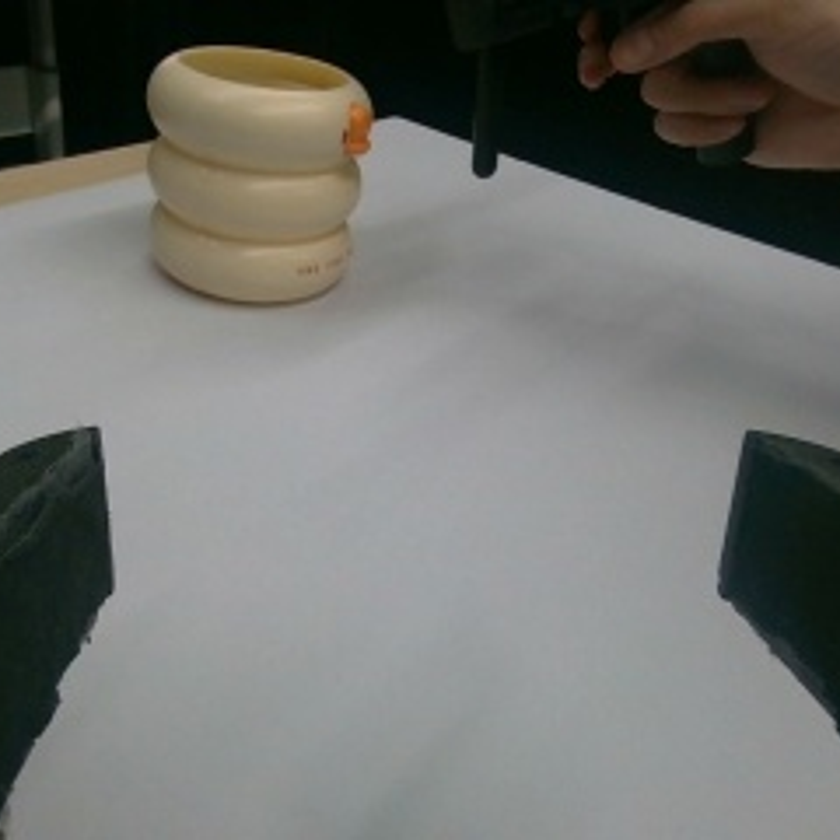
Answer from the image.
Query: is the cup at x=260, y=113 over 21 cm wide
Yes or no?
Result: no
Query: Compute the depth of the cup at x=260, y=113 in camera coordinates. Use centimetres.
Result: 31.4 cm
